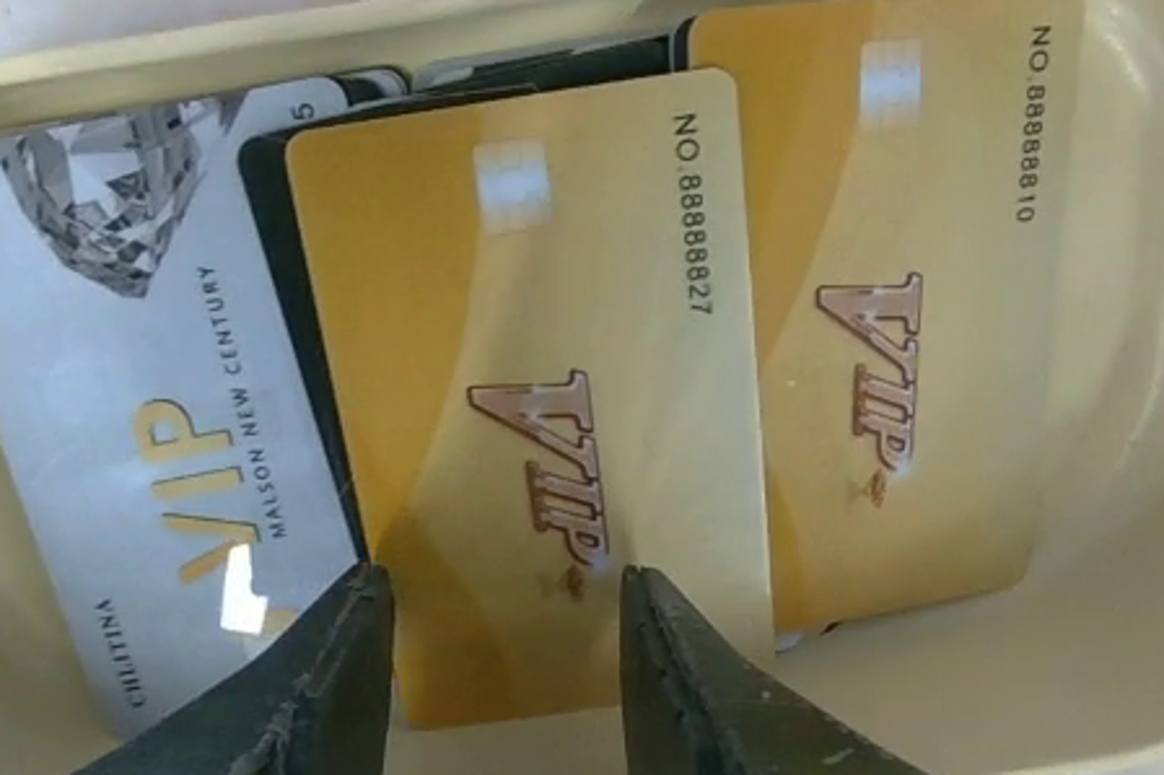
distance between the credit card seen at (x=84, y=216) and the yellow-orange VIP card seen at (x=527, y=255) - 5.4 cm
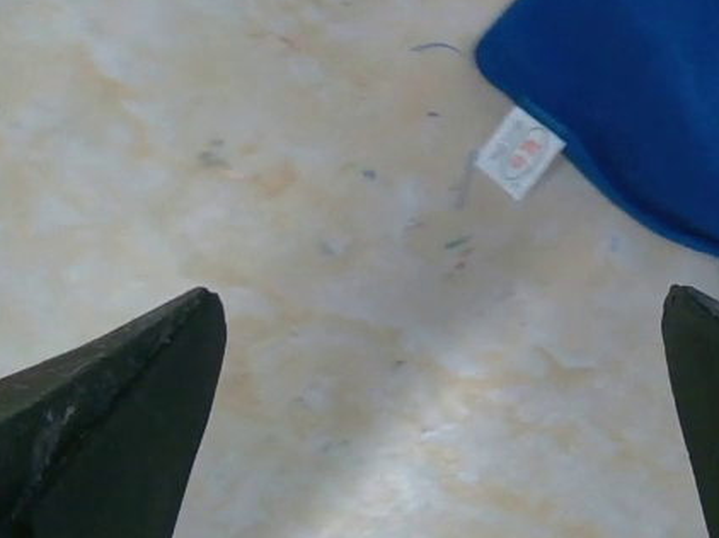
distance between the white label seen at (x=513, y=159) and the blue cloth seen at (x=655, y=48) - 7.0 cm
